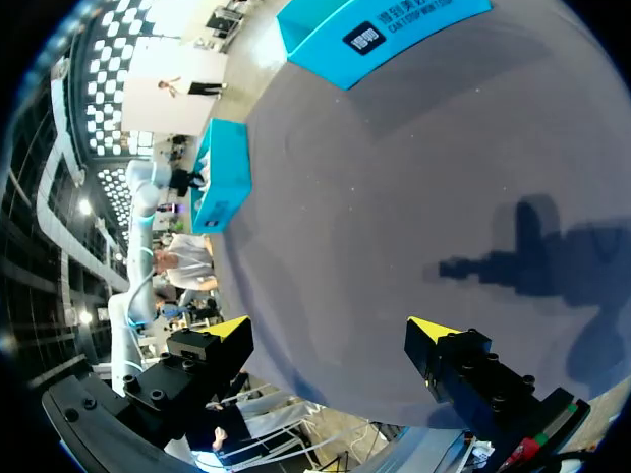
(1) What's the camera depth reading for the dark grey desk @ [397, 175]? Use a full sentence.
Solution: The depth of the dark grey desk @ [397, 175] is 285 millimetres.
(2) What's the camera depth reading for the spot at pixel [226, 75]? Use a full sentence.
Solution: The depth of the spot at pixel [226, 75] is 4202 millimetres.
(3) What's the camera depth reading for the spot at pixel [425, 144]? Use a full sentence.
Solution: The depth of the spot at pixel [425, 144] is 247 millimetres.
